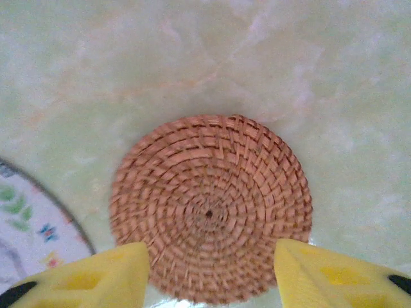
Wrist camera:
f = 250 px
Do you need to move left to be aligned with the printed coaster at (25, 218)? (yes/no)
Yes
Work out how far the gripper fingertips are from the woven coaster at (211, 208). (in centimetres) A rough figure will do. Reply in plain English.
Straight-line range from the fingertips to the woven coaster at (211, 208): 4 centimetres.
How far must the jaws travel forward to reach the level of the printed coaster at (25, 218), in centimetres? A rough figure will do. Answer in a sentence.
The remaining forward travel before the fingers are even with the printed coaster at (25, 218) is 4 centimetres.
